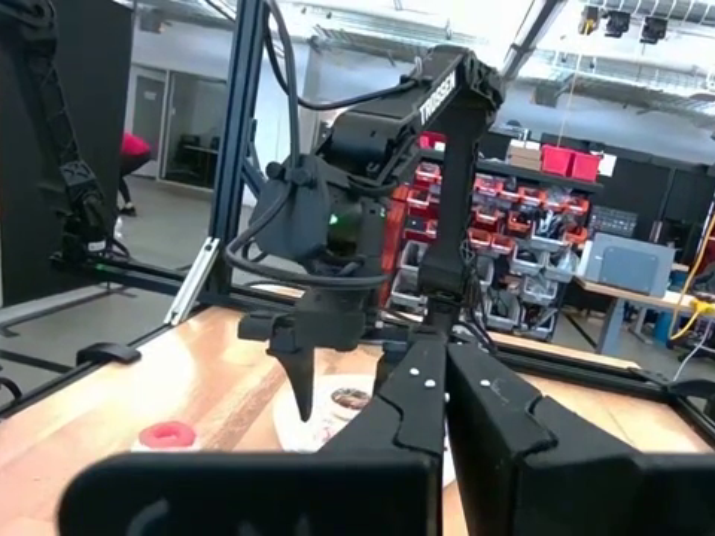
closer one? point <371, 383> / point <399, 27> point <371, 383>
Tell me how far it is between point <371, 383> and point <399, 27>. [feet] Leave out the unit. 15.7
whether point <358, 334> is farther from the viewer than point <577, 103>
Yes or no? no
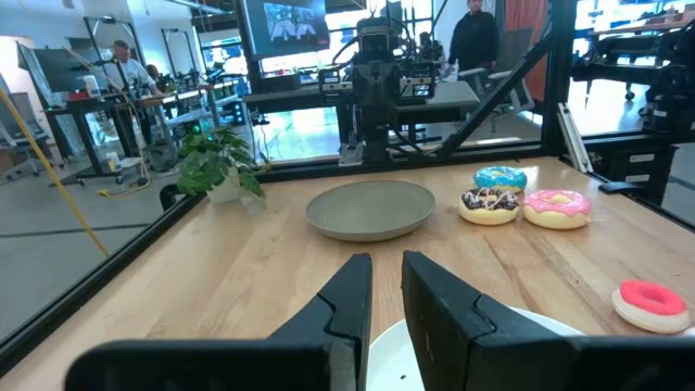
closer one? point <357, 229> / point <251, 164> point <357, 229>
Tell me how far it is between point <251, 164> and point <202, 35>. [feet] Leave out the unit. 15.4
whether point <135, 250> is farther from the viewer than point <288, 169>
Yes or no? no
